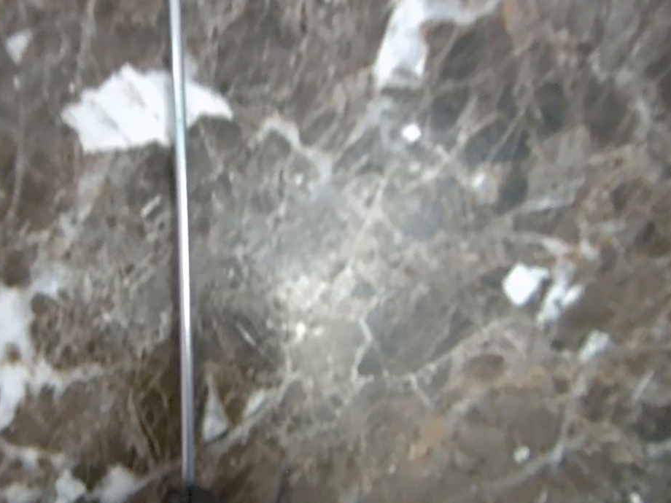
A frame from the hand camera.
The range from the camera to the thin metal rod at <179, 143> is 3.2 in.
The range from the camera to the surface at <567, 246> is 4.4 in.
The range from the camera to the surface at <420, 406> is 4.2 in.
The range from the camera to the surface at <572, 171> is 4.3 in.
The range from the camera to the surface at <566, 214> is 4.4 in.
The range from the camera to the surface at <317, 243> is 3.7 in.
